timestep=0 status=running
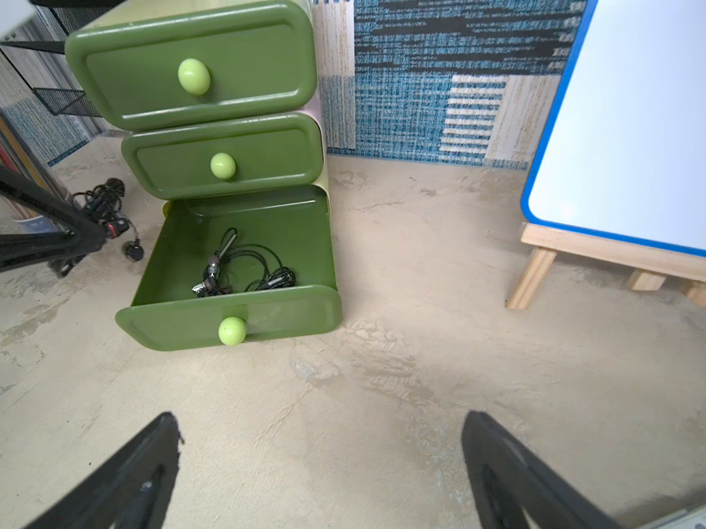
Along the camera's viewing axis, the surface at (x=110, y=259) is 377 mm out.
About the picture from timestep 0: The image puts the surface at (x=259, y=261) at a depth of 362 mm.
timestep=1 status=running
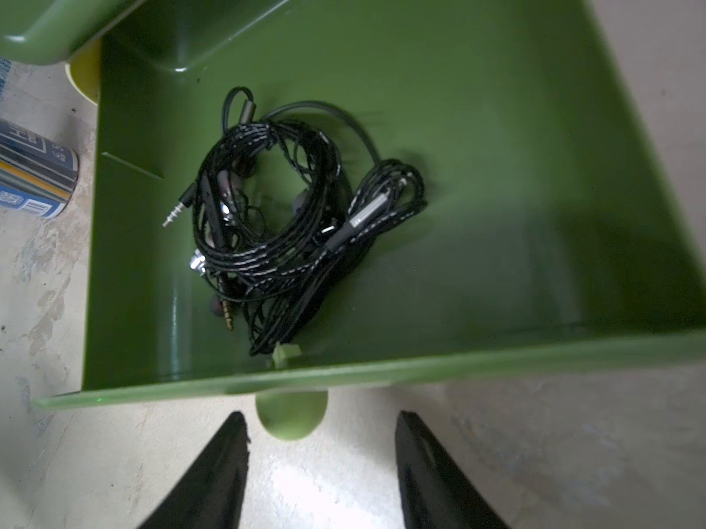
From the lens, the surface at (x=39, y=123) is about 306 mm away.
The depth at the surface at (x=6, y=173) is 208 mm.
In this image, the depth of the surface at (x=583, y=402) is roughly 105 mm.
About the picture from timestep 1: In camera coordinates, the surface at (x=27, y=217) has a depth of 277 mm.
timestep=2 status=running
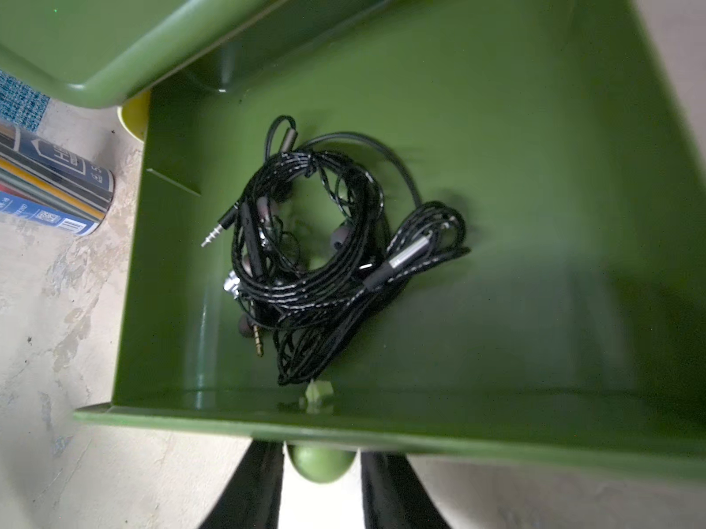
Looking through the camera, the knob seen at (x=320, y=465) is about 87 mm away.
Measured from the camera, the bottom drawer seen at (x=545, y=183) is 105 mm away.
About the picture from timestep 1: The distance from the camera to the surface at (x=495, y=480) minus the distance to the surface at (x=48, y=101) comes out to -198 mm.
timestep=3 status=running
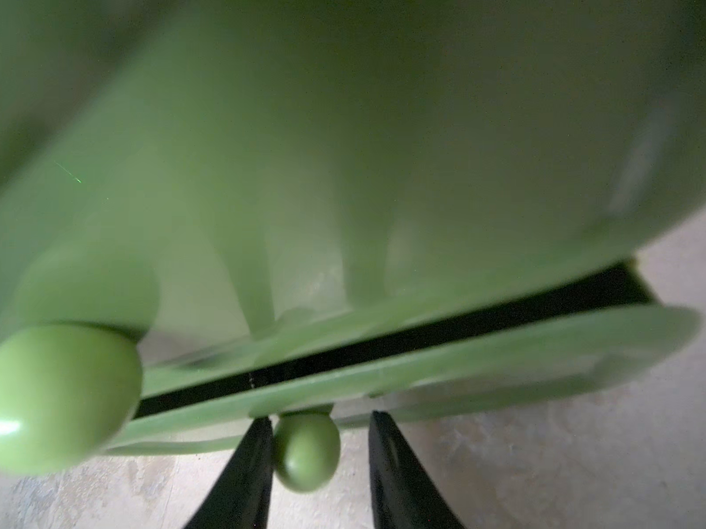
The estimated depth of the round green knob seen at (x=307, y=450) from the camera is 85 mm.
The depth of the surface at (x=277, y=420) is 91 mm.
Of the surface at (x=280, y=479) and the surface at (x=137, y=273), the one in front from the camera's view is the surface at (x=137, y=273).
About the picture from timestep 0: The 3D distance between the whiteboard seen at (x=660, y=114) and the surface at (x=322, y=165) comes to 257 mm.
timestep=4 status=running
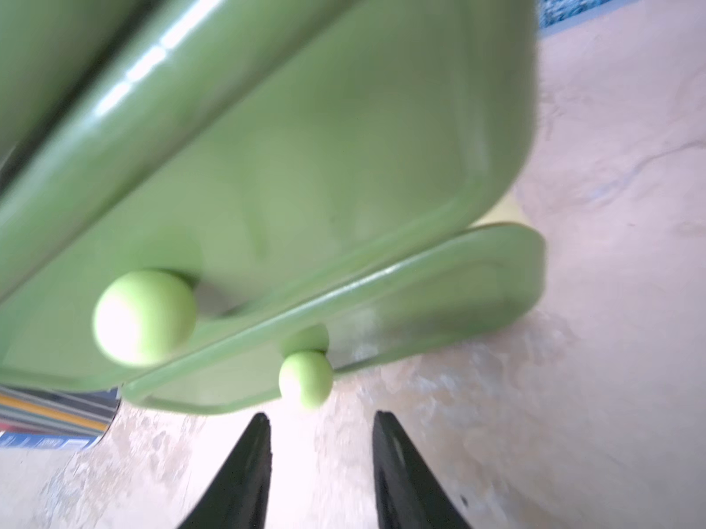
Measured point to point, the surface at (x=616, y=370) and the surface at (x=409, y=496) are 106 mm apart.
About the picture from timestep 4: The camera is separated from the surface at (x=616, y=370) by 124 mm.
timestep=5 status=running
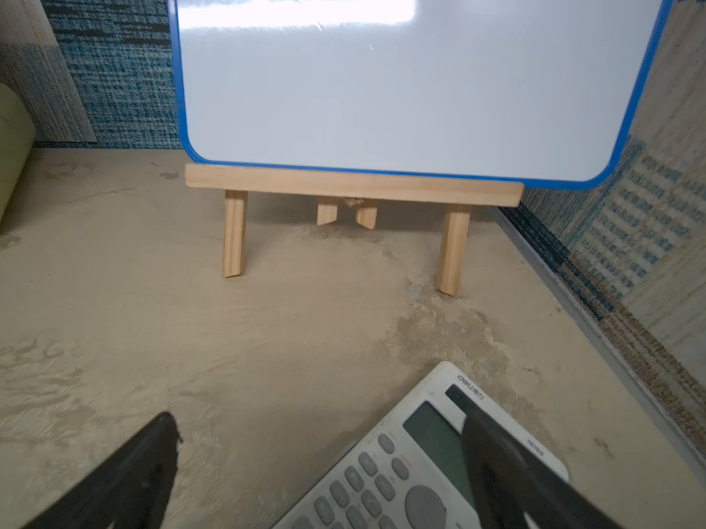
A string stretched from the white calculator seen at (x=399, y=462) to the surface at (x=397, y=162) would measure 169 mm.
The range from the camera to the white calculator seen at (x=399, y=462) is 156 mm.
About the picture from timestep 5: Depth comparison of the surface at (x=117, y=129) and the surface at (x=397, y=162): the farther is the surface at (x=117, y=129).
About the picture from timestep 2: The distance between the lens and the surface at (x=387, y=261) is 116 mm.
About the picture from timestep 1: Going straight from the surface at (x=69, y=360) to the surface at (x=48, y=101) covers 298 mm.
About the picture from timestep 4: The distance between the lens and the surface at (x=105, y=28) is 38 mm.
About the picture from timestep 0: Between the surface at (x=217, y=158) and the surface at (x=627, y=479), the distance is 406 mm.
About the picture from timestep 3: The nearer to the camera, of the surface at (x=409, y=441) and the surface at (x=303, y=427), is the surface at (x=303, y=427).
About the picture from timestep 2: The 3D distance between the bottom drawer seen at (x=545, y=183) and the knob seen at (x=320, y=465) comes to 110 mm.
